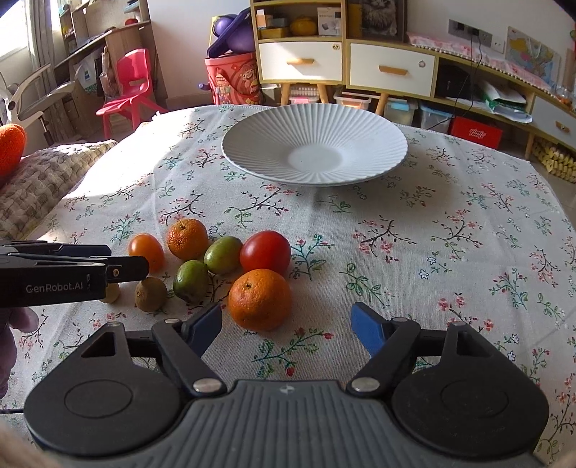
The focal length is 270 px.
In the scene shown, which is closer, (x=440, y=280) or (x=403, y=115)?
(x=440, y=280)

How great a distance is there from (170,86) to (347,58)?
3.772ft

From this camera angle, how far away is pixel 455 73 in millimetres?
795

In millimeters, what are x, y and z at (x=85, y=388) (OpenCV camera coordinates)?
(-48, 35, 44)

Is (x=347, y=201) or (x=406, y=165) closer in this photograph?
(x=347, y=201)

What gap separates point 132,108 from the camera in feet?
3.32

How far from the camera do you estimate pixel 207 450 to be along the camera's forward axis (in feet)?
0.12

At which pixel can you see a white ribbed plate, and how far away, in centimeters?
[378,140], 28.5 centimeters

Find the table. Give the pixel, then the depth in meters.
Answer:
(450, 230), 0.226 meters

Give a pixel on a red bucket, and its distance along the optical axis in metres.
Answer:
(234, 79), 1.056 metres

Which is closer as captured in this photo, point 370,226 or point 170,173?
point 370,226

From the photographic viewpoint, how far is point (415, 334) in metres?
0.08

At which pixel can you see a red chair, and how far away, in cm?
[130, 90], 113.4 cm

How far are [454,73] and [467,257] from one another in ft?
3.60

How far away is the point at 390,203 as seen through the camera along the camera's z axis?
0.25 meters

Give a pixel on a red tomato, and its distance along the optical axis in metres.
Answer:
[265,252], 0.182 metres

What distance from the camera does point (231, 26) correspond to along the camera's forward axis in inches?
33.92

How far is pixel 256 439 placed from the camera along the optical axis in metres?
0.04

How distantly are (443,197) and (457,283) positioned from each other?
0.392ft

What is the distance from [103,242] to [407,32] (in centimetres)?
138.9

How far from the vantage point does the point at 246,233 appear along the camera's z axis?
9.27 inches

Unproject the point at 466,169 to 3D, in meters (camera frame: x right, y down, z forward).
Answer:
(0.249, -0.104, 0.299)
